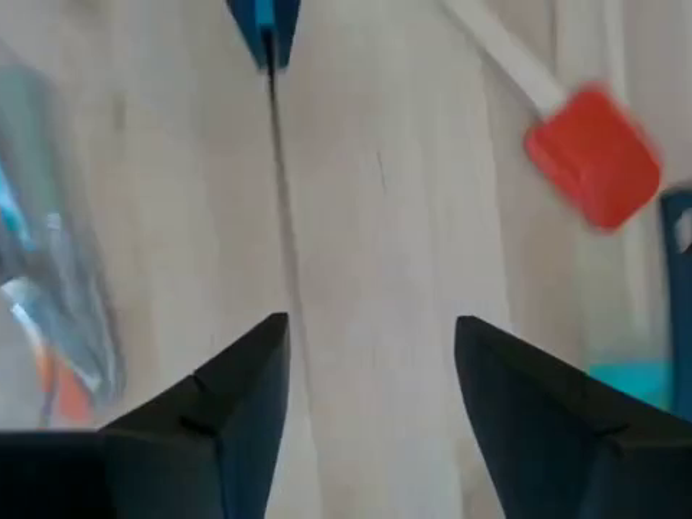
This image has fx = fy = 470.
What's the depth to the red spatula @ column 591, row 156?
Approx. 30.2 cm
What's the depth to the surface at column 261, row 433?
Approx. 7.9 cm
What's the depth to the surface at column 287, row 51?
Approx. 18.2 cm
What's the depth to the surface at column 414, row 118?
Approx. 30.5 cm
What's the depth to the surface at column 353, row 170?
Approx. 30.5 cm
